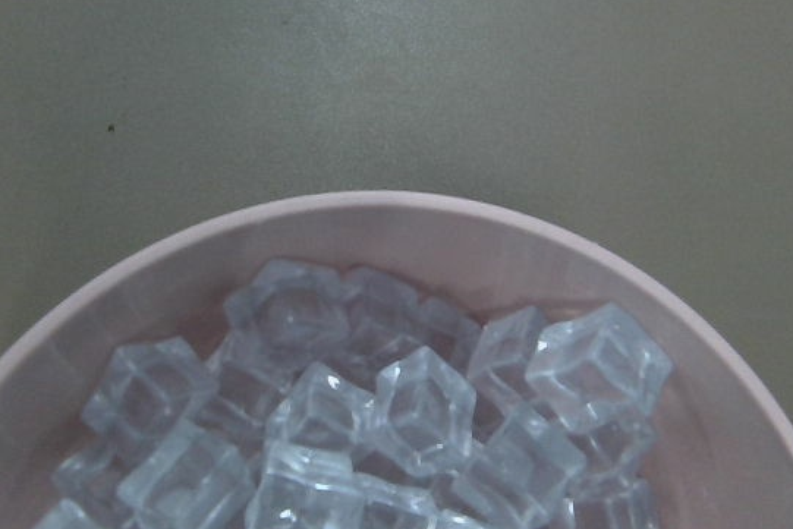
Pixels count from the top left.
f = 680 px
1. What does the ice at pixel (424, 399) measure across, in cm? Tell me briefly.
Close to 2.5cm.
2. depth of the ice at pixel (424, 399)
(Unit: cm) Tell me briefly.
It's about 17.7cm away.
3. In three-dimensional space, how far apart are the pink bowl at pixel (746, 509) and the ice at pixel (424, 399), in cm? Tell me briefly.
Straight line: 8.0cm.
